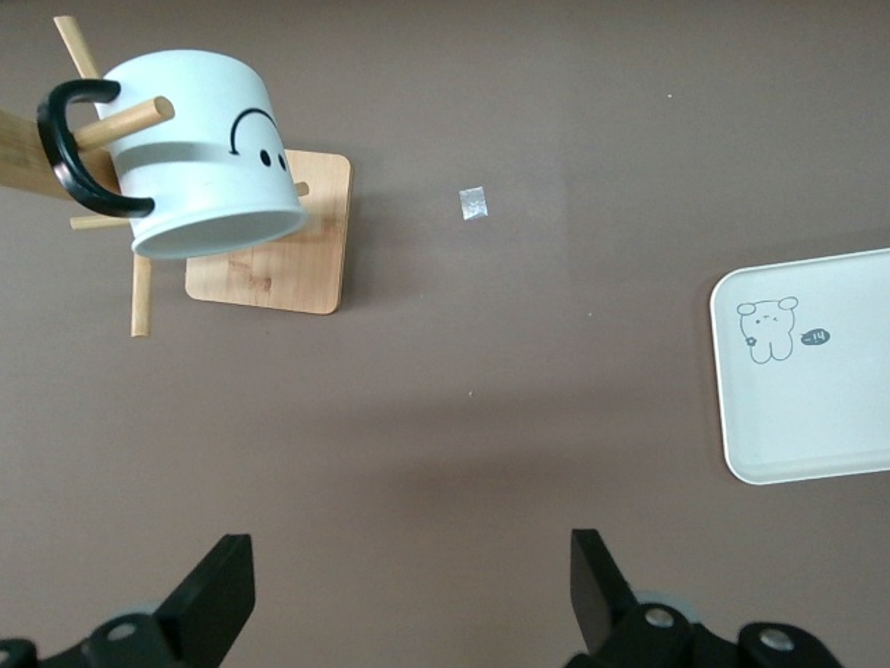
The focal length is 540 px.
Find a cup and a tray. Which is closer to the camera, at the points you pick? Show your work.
Cup: pixel (205, 180), depth ≈ 25.2 cm
Tray: pixel (801, 327), depth ≈ 53.0 cm
Comparison: 25.2 < 53.0
Closer: cup
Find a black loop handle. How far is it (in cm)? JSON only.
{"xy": [60, 146], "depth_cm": 22.3}
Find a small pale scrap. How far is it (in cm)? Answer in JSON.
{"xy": [474, 205], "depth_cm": 53.7}
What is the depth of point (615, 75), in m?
0.519
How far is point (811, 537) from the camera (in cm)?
54.8
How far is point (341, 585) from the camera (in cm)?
57.8
